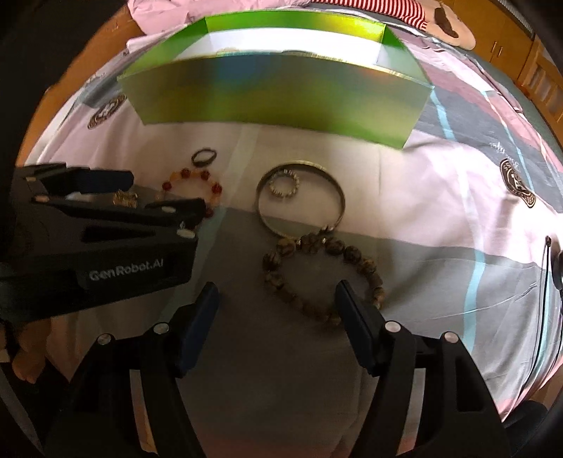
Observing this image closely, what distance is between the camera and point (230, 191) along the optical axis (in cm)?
15.2

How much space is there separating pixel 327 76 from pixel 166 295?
18.2 centimetres

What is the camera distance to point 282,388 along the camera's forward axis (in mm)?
101

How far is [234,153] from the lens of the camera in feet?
0.54

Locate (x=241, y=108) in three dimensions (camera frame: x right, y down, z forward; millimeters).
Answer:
(-31, -103, 162)

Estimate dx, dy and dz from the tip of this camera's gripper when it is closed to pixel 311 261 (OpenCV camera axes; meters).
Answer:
(0.020, -0.018, 0.001)

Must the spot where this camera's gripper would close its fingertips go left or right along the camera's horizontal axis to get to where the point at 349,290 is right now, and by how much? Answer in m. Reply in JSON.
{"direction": "right", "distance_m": 0.035}

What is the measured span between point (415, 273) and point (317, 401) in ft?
0.34

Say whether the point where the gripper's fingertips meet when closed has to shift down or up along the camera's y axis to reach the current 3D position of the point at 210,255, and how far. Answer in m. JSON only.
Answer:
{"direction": "up", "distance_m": 0.020}

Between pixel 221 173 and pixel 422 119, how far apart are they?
8.73 inches

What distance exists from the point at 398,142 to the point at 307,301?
0.488 ft

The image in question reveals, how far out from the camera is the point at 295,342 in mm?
112

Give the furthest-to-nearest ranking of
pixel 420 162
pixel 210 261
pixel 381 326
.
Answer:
1. pixel 420 162
2. pixel 210 261
3. pixel 381 326

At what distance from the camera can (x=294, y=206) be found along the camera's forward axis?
0.14 metres

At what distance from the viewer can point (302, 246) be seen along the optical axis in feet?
0.43

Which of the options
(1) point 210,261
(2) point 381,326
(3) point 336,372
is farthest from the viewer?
(1) point 210,261

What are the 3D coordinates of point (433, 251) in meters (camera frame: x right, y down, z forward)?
(0.112, 0.015, 0.127)

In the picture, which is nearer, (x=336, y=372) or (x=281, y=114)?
(x=336, y=372)

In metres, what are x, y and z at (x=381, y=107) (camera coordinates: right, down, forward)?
(0.077, -0.091, 0.130)

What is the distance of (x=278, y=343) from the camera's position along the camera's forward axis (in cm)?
11.2

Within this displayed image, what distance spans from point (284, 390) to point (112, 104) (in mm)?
425

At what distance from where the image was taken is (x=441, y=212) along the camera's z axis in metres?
0.14

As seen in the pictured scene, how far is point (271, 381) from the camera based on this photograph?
4.07 inches

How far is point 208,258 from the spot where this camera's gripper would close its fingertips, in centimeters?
4.9

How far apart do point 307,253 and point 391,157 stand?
111mm

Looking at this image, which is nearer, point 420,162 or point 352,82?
point 352,82

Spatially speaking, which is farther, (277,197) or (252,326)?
(277,197)
